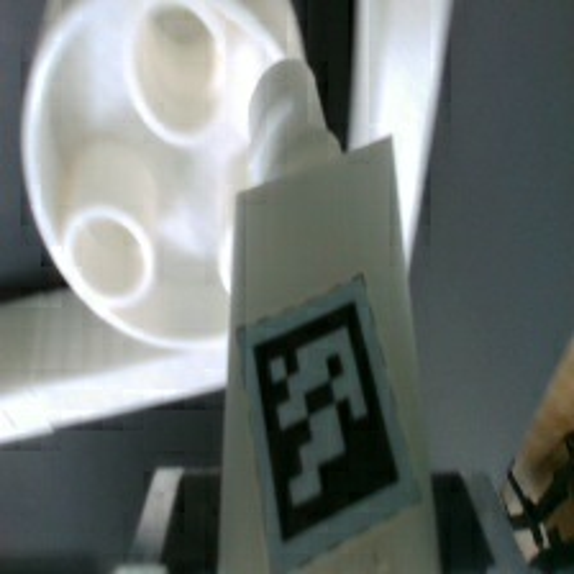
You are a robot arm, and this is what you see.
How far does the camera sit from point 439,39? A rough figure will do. 5 in
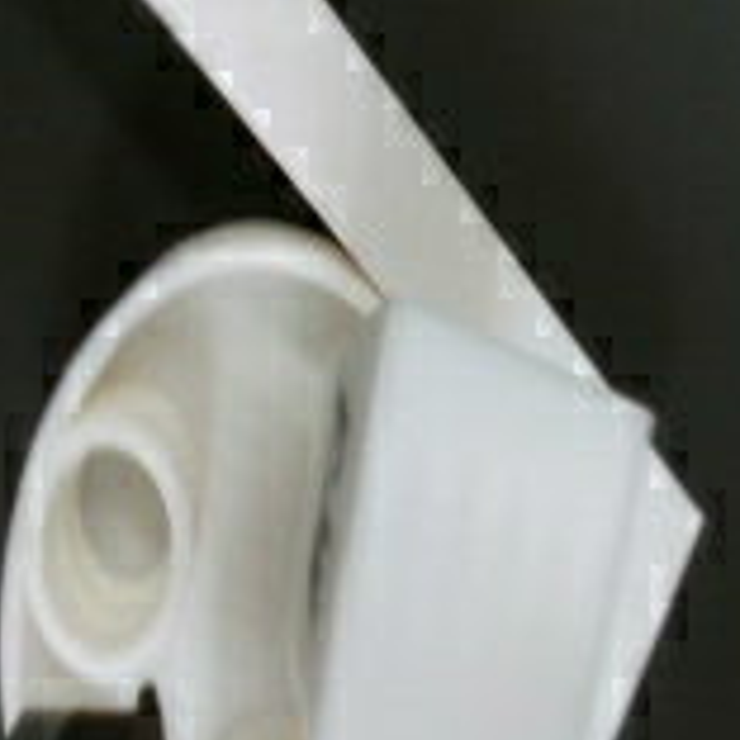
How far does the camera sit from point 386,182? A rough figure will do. 6 in
